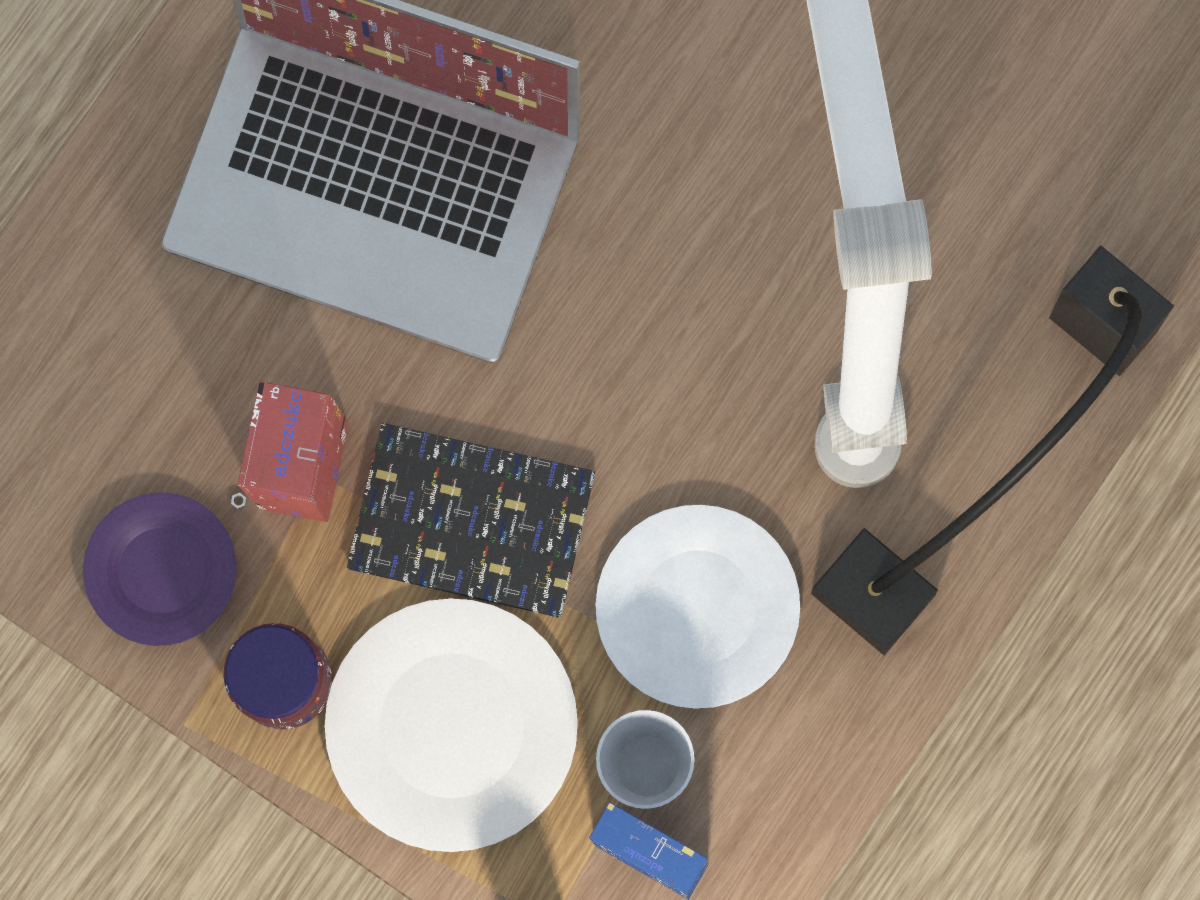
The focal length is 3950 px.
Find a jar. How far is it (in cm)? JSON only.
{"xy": [277, 676], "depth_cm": 349.6}
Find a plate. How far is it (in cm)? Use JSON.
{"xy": [697, 606], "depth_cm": 359.2}
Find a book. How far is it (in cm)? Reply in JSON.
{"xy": [471, 520], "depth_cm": 359.8}
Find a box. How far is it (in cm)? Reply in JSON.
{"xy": [293, 451], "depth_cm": 345.1}
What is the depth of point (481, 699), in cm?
358.6
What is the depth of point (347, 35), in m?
3.583
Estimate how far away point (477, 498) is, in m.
3.601
